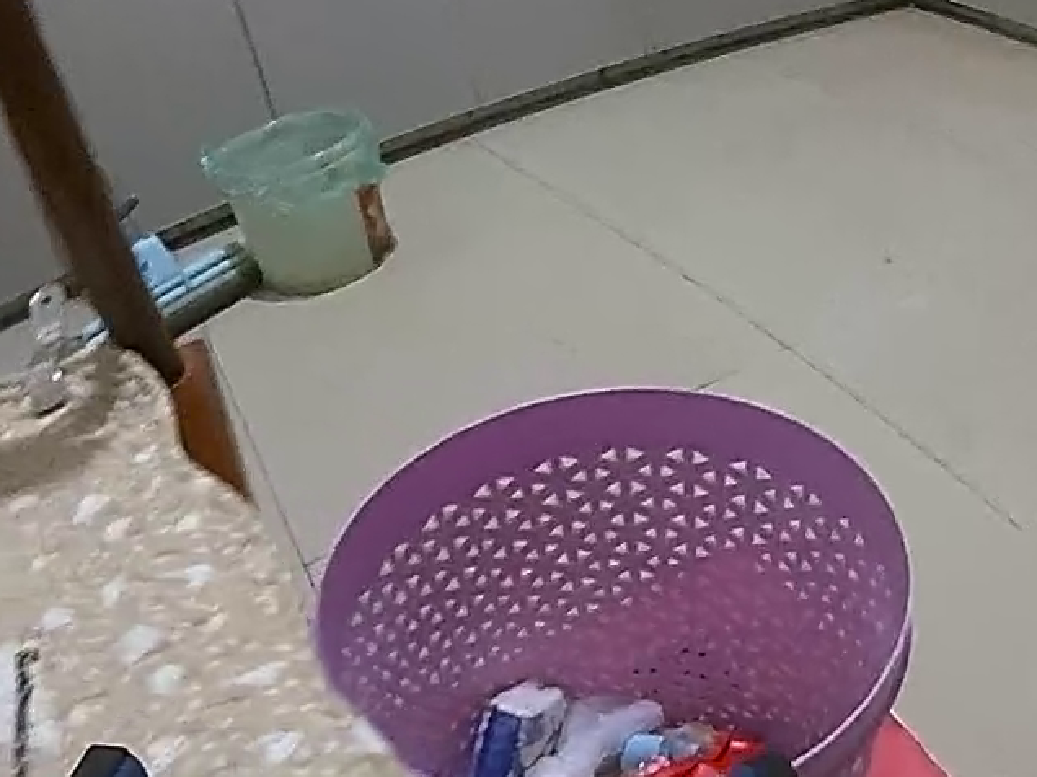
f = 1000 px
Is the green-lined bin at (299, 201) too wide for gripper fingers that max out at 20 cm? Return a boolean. true
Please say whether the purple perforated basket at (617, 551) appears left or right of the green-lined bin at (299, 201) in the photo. right
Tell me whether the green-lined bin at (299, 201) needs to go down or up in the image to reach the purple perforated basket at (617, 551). down
